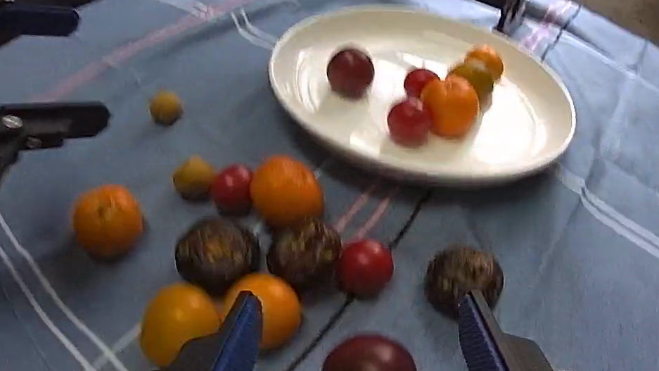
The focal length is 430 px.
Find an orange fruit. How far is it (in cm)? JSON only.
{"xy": [287, 195], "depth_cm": 23.5}
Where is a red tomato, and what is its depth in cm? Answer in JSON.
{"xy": [365, 268], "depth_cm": 21.7}
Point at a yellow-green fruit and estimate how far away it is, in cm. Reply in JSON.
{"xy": [193, 179], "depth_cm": 25.3}
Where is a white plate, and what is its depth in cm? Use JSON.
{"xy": [525, 128], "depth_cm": 34.1}
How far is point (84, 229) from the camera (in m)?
0.206
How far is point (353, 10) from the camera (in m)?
0.411
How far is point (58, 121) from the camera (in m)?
0.144
